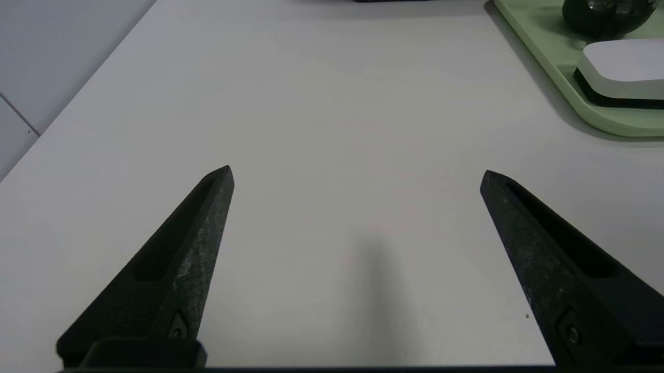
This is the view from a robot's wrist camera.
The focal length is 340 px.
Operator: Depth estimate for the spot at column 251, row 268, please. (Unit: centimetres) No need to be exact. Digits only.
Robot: 19
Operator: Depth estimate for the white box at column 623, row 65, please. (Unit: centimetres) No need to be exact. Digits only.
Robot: 25
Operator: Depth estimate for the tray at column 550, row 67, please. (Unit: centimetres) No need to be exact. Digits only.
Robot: 29
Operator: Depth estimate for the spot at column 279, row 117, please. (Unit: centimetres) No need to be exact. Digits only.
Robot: 27
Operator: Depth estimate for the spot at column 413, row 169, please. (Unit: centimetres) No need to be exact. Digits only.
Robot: 23
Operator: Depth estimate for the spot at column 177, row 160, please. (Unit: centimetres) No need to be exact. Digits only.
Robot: 25
